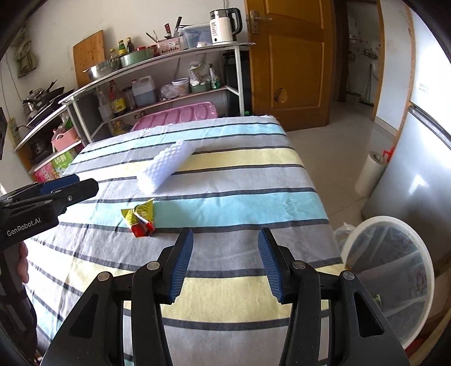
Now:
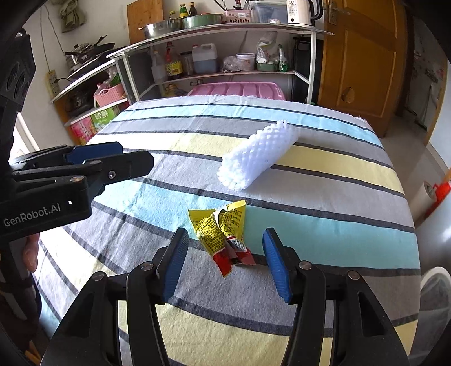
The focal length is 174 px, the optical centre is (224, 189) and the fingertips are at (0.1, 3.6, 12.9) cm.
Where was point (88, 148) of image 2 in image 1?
[54, 182]
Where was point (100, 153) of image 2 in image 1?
[62, 184]
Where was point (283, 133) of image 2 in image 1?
[180, 149]
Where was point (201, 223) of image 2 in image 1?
[127, 215]
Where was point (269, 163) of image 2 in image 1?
[170, 171]
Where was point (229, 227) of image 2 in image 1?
[142, 213]
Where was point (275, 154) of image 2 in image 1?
[173, 164]
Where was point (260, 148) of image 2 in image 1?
[160, 163]
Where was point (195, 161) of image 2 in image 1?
[127, 181]
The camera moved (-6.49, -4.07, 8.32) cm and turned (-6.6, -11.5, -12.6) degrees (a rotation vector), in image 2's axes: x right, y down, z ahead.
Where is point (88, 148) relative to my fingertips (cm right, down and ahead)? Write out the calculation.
Match in image 1: (54, 182)
Lens distortion: too large to triangulate
Depth by eye ≈ 12.0 cm
Right of the camera ≈ -12.4 cm
Down from the camera ≈ -3.7 cm
From the fingertips = (right, down, depth) − fingertips = (-12.4, -3.7, 12.0) − (0.1, 3.6, 12.9) = (-12.5, -7.3, -0.9) cm
Between the fingers? no
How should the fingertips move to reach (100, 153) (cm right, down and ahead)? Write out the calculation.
Match in image 1: (62, 184)
Lens distortion: too large to triangulate
Depth by eye ≈ 13.1 cm
Right of the camera ≈ -11.7 cm
Down from the camera ≈ -3.4 cm
From the fingertips = (right, down, depth) − fingertips = (-11.7, -3.4, 13.1) − (0.1, 3.6, 12.9) = (-11.8, -7.0, 0.2) cm
Between the fingers? no
